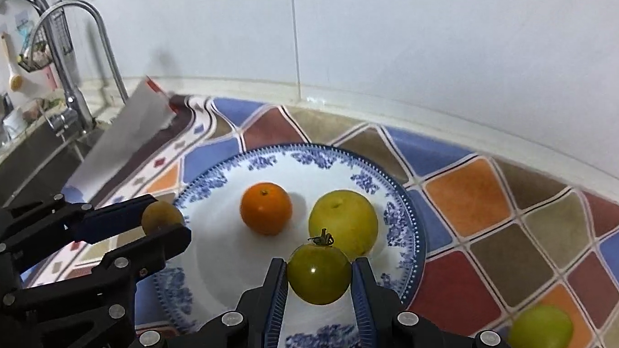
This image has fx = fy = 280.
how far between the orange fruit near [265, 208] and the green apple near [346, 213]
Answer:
Around 0.064 m.
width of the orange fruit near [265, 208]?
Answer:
Around 0.040 m.
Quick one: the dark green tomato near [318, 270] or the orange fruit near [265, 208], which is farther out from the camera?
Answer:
The orange fruit.
